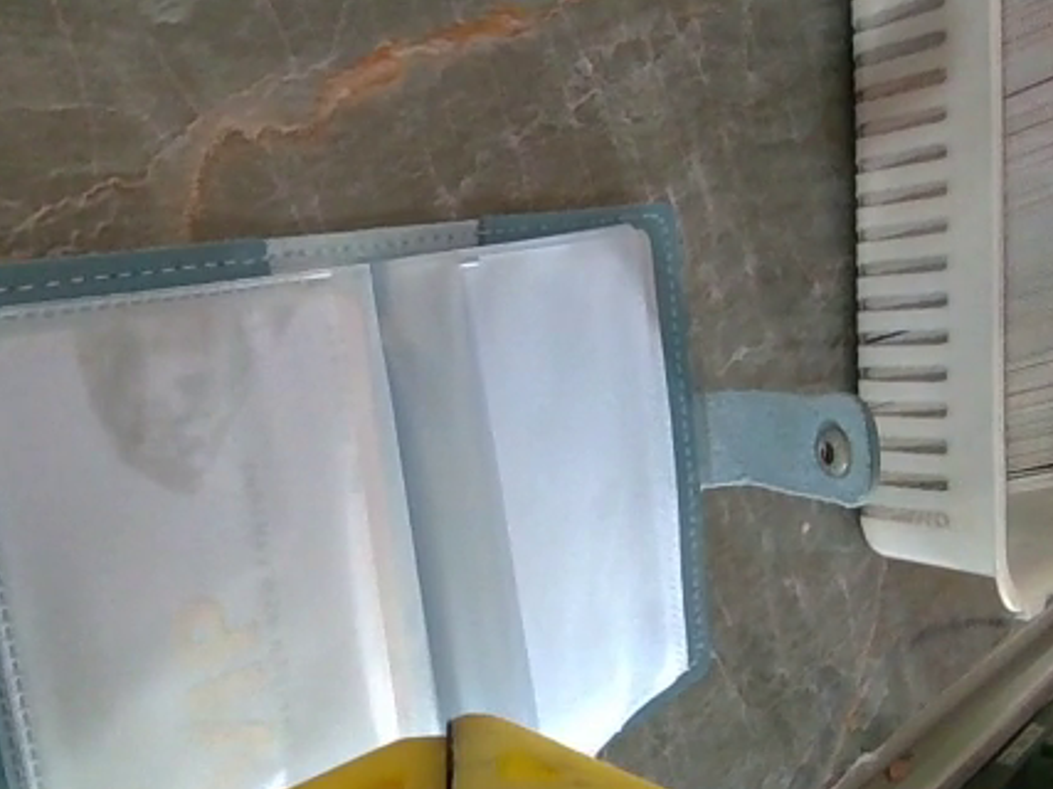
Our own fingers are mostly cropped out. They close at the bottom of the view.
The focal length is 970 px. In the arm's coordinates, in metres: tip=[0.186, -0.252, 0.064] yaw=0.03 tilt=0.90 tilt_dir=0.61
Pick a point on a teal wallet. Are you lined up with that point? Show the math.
Teal wallet: pixel (245, 536)
Where the gripper would land if lowered vertically: (216, 685)
Error right in the image ≈ 0.004 m
Error up in the image ≈ 0.019 m
Image right, in the arm's axes = (cos(yaw), sin(yaw)) = (cos(0.03), sin(0.03)) = (1.000, 0.030)
Image up, in the arm's axes = (-sin(yaw), cos(yaw)) = (-0.030, 1.000)
Move = error right * image right + error up * image up = 0.004 * (1.000, 0.030) + 0.019 * (-0.030, 1.000) = (0.003, 0.019) m
Goal = tip + move = (0.186, -0.252) + (0.003, 0.019) = (0.189, -0.233) m
Length of the move = sqrt(0.003^2 + 0.019^2) = 0.019 m
Lined up (within 0.02 m)? 0.019 < 0.02, so yes
